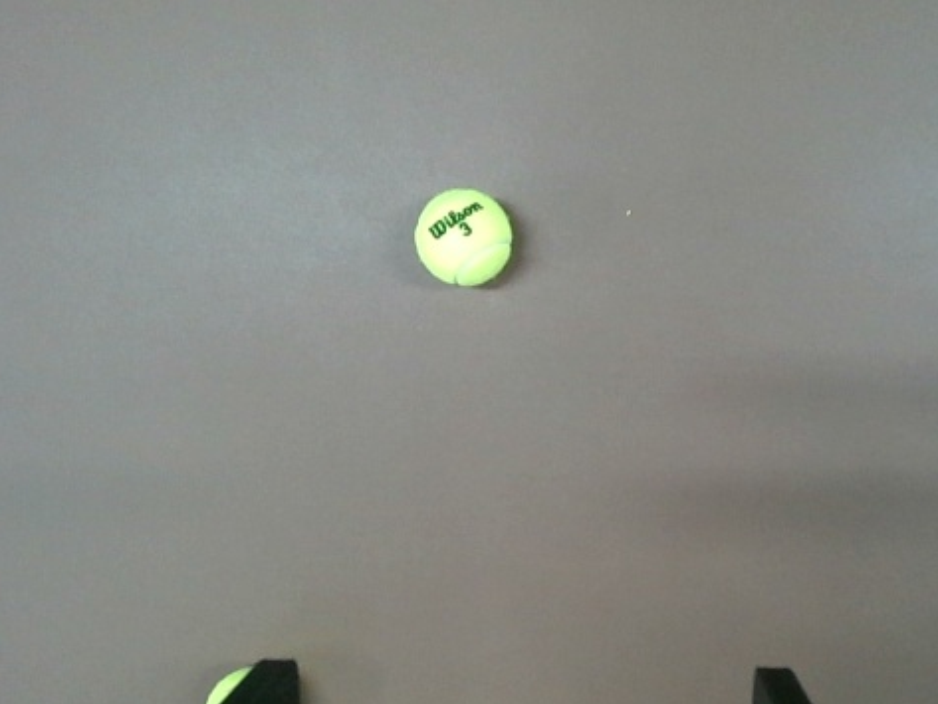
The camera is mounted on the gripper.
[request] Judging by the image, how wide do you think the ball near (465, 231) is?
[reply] Approximately 2.7 inches.
